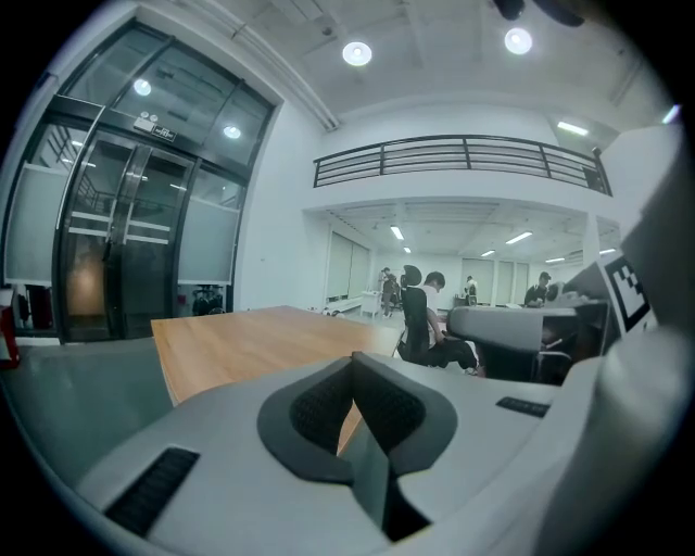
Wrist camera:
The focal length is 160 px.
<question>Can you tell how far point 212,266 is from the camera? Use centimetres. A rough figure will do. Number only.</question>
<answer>206</answer>
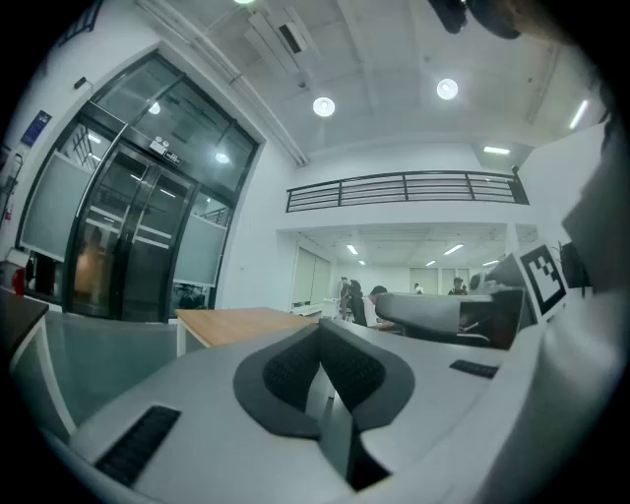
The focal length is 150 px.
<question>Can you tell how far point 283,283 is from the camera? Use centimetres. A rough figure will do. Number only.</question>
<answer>418</answer>
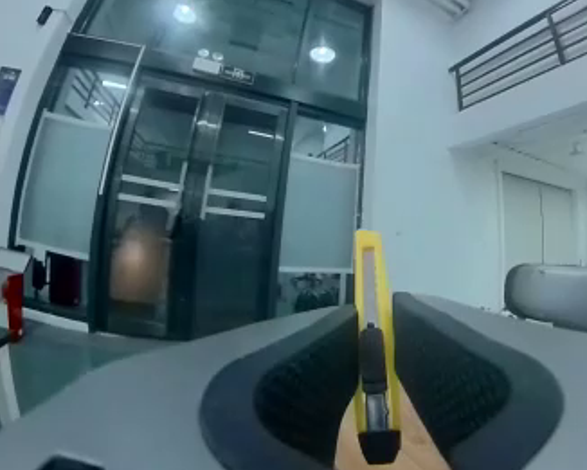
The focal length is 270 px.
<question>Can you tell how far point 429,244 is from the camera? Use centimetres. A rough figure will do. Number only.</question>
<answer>295</answer>
